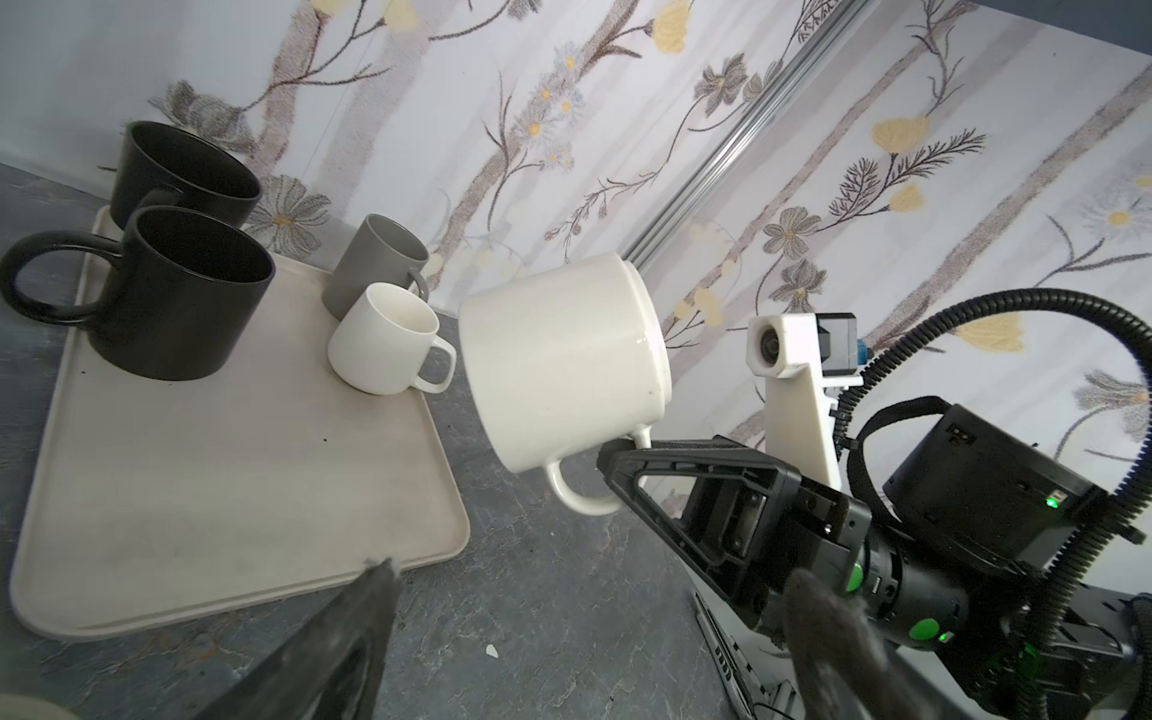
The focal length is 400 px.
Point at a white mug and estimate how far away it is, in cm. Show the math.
Pixel: (561, 343)
Edges: (481, 420), (667, 365)
Size in pixels = √((667 − 481)² + (420 − 365)²) = 194 px
Real size ≈ 8.2 cm
Distance = focal length × real size / size in pixels = 400 × 8.2 / 194 = 16.9 cm
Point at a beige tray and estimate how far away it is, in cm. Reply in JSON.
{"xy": [225, 491], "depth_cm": 28.3}
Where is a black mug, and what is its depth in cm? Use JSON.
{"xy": [182, 293], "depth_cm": 27.4}
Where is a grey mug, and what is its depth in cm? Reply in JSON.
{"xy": [386, 256], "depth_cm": 46.2}
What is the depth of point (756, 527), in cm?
18.6
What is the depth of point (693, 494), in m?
0.22
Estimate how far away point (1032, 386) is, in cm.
55.6
